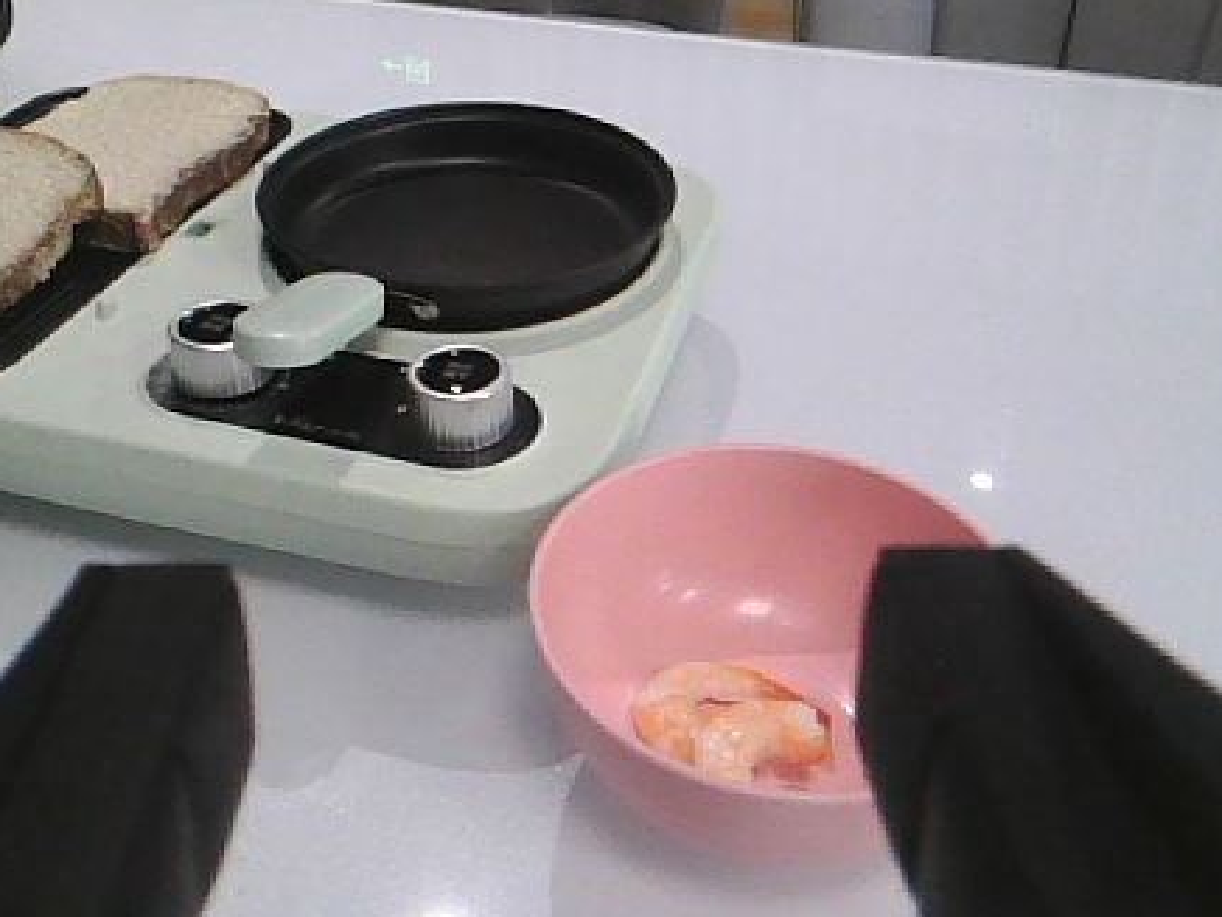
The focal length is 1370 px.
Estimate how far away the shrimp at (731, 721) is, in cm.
38.7
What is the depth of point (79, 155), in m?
0.53
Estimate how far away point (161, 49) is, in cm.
88.7
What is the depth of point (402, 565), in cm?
41.6
